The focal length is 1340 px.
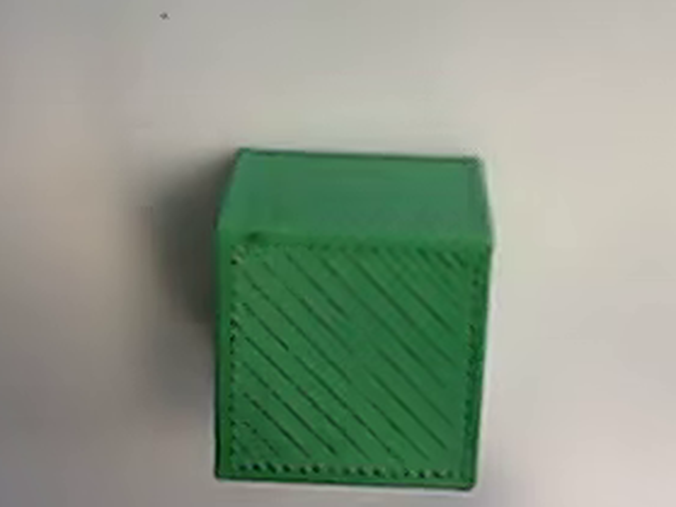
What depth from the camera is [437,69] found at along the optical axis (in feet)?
0.389

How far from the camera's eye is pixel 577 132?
11.9 cm

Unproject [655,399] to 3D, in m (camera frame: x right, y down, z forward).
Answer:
(0.031, 0.014, 0.126)

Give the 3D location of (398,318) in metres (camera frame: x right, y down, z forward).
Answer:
(0.005, 0.005, 0.100)

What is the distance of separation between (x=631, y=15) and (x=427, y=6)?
1.8 centimetres

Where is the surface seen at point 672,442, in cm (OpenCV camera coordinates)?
(3.3, 1.9, 12.8)

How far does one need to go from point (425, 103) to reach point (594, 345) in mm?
28

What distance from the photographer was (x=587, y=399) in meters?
0.127

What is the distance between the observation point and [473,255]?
9.9 centimetres

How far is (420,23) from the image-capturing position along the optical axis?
11.8 cm

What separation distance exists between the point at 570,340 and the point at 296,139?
0.032m

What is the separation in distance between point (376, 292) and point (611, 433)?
3.9cm

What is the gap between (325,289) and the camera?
0.328 ft

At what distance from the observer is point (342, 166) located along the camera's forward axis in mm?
115

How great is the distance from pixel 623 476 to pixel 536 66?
42 mm

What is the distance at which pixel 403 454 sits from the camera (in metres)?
0.103

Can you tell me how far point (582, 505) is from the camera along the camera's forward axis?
13.0cm
